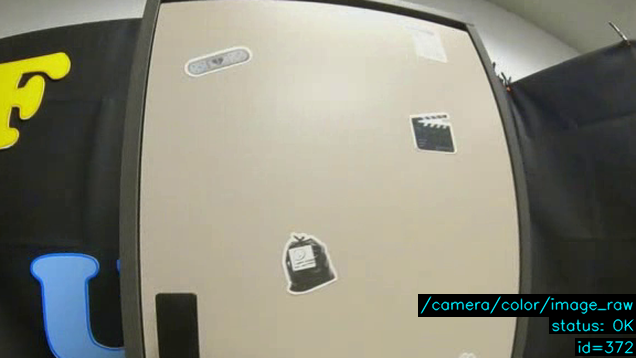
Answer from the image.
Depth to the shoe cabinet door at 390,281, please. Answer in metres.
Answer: Around 0.272 metres
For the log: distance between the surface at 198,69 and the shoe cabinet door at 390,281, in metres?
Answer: Around 0.261 metres
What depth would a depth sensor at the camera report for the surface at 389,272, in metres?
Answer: Around 0.273 metres
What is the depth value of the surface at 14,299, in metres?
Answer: Around 0.505 metres
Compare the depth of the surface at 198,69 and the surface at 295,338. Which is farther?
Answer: The surface at 198,69
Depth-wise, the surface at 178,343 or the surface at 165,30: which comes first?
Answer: The surface at 178,343
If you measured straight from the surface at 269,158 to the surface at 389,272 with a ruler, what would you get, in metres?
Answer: Around 0.138 metres
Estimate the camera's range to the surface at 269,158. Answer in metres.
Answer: Around 0.282 metres
